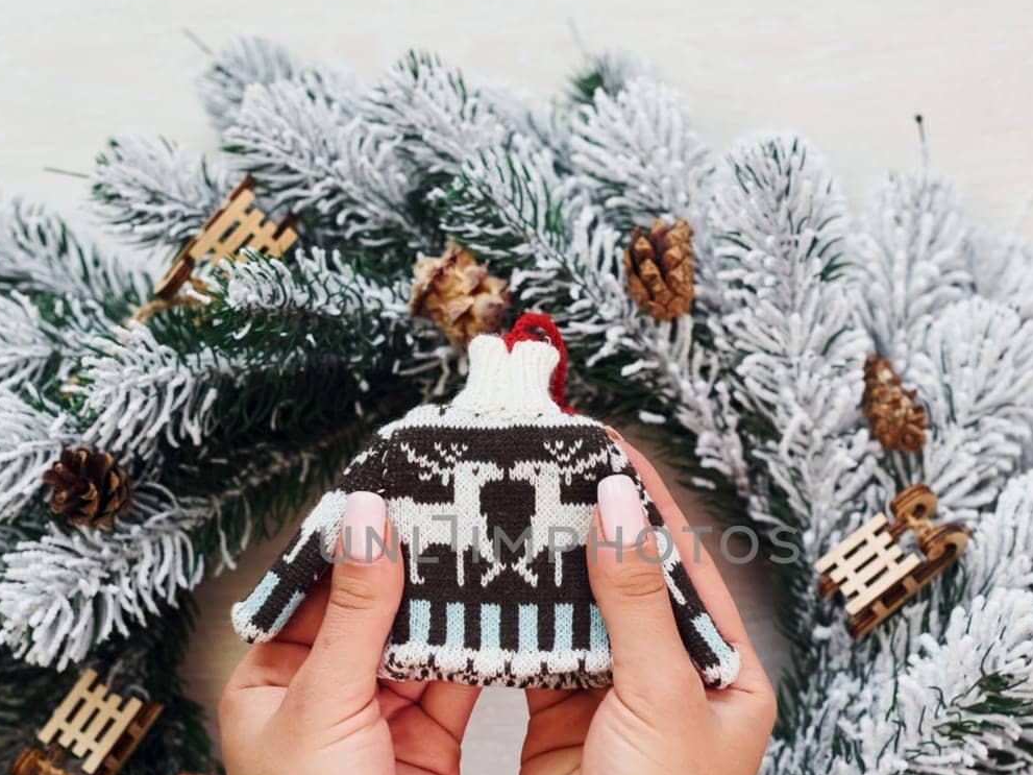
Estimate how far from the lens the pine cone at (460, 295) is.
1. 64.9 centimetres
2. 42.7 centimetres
2

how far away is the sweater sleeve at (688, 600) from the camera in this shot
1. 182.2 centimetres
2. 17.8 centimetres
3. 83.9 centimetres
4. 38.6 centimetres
4

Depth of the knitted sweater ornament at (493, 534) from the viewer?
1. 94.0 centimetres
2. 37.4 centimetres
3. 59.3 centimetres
2

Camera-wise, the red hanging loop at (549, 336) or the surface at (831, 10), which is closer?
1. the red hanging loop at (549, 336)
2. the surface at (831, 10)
1

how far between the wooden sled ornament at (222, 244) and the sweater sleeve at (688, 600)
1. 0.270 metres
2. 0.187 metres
2

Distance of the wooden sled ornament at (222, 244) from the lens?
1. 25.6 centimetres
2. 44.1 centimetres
2

